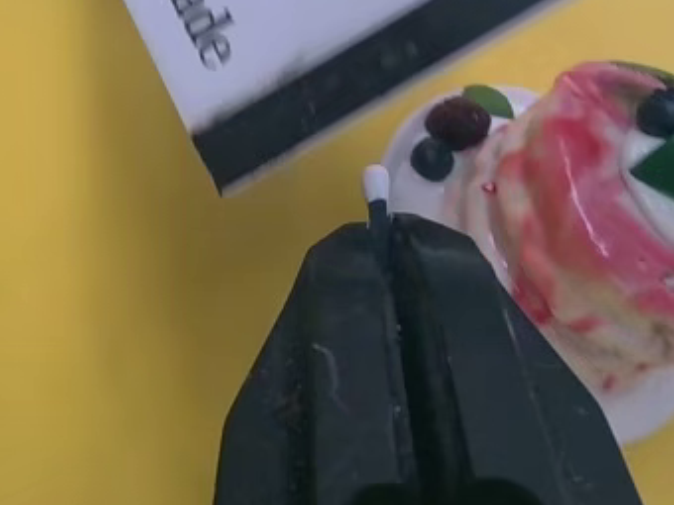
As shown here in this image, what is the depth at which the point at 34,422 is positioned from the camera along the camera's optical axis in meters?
0.188

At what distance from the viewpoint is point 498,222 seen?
217mm

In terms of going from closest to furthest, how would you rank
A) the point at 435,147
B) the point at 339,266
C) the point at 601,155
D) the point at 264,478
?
1. the point at 264,478
2. the point at 339,266
3. the point at 601,155
4. the point at 435,147

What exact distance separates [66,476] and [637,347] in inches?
5.69

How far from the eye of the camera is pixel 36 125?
214mm

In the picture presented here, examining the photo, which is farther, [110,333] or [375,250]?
[110,333]

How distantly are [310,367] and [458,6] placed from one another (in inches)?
3.01

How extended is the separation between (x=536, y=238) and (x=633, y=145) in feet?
0.112

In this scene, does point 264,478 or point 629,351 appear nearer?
point 264,478

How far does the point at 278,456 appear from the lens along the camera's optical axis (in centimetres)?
6.4

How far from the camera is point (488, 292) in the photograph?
0.077 metres

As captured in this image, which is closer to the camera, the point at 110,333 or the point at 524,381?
the point at 524,381

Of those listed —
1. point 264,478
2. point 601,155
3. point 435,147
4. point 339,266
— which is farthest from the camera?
point 435,147

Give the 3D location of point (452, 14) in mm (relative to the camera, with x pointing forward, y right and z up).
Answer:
(123, 19, 39)

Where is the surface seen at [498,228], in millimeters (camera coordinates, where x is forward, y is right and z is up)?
(217, 45, 7)

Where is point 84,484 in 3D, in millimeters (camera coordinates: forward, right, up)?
(188, -60, -54)

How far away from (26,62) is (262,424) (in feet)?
0.621

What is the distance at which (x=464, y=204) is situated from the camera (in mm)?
231

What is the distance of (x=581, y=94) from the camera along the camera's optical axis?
20.8cm

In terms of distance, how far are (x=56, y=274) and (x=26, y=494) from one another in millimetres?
53

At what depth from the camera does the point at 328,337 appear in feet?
0.238

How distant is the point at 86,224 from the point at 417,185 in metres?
0.101

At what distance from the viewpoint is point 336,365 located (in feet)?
0.228
